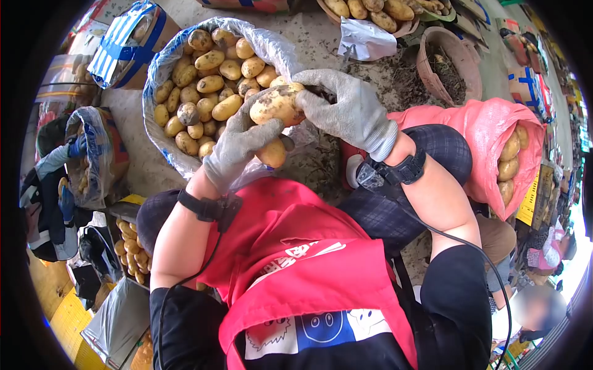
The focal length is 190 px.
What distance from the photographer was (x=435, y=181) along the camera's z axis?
223 millimetres

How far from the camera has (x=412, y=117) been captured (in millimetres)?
564

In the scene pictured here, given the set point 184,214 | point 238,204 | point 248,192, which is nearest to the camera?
point 184,214

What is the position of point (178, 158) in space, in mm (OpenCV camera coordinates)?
(-339, -96, 404)

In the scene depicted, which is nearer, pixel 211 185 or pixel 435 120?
pixel 211 185

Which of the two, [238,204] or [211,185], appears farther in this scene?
[238,204]

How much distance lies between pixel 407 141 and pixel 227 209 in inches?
11.47

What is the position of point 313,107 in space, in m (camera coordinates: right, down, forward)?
(0.005, -0.099, 0.199)

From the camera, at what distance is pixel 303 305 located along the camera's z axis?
0.176 metres

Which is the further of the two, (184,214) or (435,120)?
(435,120)

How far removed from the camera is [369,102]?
0.194 meters

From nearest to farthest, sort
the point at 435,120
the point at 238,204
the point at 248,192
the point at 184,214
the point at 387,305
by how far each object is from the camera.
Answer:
1. the point at 387,305
2. the point at 184,214
3. the point at 238,204
4. the point at 248,192
5. the point at 435,120

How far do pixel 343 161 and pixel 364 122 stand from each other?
20.24 inches

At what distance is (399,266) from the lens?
0.415m

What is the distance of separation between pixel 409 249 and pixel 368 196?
2.309 feet

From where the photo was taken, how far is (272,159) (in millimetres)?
260

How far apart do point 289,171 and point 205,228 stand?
1.516 ft

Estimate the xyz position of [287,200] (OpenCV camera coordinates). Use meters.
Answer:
(-0.055, 0.014, 0.492)

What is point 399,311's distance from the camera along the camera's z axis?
173 mm

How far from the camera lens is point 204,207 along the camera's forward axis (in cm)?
25.1

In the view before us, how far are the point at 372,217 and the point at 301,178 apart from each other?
1.257 ft

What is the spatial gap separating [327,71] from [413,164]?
0.159m

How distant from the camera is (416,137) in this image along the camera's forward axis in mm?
297
